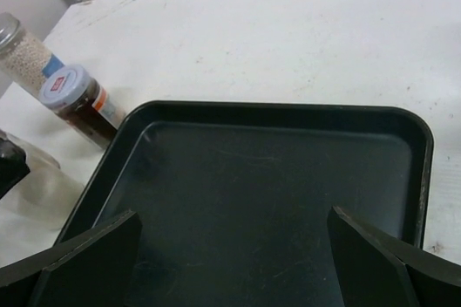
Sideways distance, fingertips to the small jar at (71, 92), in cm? 18.0 left
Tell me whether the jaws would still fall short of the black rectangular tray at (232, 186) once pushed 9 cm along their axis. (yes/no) Yes.
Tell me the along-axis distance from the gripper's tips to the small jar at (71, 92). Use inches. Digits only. 8.7
